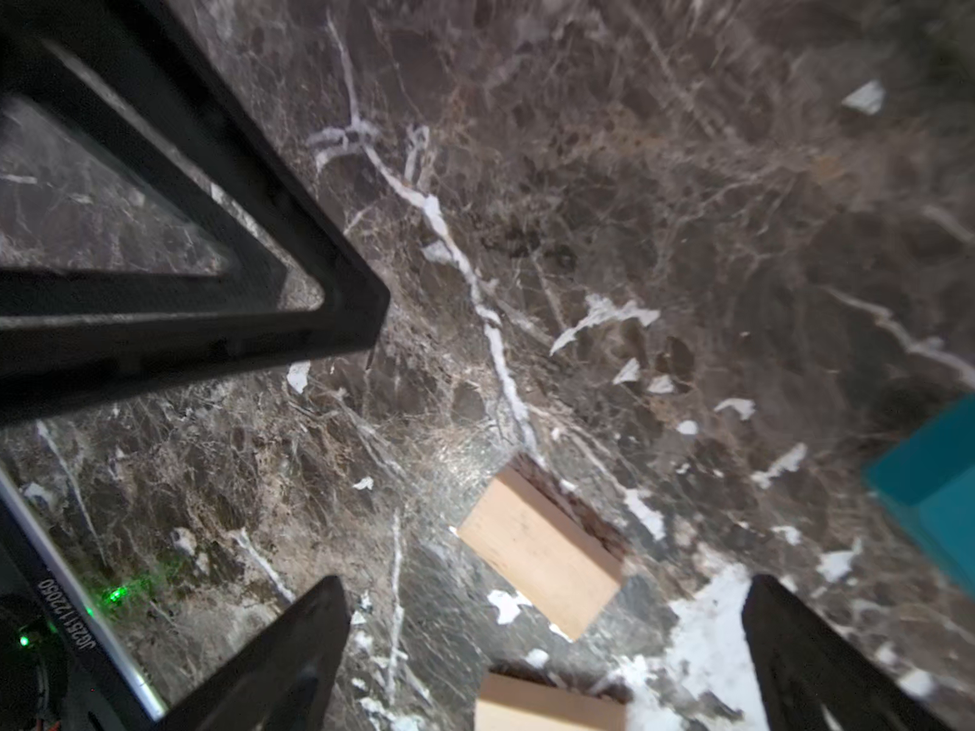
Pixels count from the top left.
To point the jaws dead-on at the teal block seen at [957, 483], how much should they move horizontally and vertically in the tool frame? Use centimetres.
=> Jog 11.1 cm to the right and 1.2 cm up.
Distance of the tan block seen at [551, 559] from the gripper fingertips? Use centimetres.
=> It's 6.1 cm.
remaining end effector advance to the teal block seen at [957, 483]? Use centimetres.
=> 2.4 cm in the pointing direction.
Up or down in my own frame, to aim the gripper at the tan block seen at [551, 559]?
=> In the gripper's frame, the vertical direction toward the tan block seen at [551, 559] is down.
